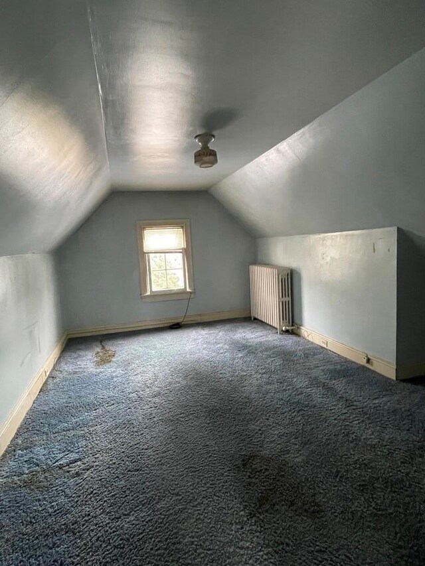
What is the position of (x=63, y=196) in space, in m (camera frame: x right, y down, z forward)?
(-1.28, -0.74, 2.72)

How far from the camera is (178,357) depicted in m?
3.84

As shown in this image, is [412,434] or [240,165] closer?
[412,434]

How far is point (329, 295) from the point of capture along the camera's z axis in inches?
149

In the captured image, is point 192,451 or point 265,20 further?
point 192,451

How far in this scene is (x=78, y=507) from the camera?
1661 millimetres

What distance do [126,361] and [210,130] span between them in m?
2.69

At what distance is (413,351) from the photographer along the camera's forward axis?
295 centimetres

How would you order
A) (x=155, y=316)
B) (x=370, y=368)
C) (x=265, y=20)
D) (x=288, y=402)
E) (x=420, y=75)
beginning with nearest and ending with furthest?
(x=265, y=20) → (x=420, y=75) → (x=288, y=402) → (x=370, y=368) → (x=155, y=316)

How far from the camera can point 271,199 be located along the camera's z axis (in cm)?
394

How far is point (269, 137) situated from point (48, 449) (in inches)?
115

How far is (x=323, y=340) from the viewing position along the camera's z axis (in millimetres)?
3959

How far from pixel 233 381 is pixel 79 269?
311cm

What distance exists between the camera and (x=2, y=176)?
1.57 meters

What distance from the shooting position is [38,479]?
1.89m

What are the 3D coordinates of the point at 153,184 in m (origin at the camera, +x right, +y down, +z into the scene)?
(-0.85, -1.41, 4.54)

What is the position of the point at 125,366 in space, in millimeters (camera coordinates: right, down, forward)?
(-1001, 959, 3621)

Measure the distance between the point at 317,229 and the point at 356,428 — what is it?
7.61ft

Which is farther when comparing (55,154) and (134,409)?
(134,409)

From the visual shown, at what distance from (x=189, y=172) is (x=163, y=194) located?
1353 millimetres

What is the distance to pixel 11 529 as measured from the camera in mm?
1548

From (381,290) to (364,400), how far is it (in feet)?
3.45

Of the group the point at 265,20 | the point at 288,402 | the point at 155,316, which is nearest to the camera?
the point at 265,20
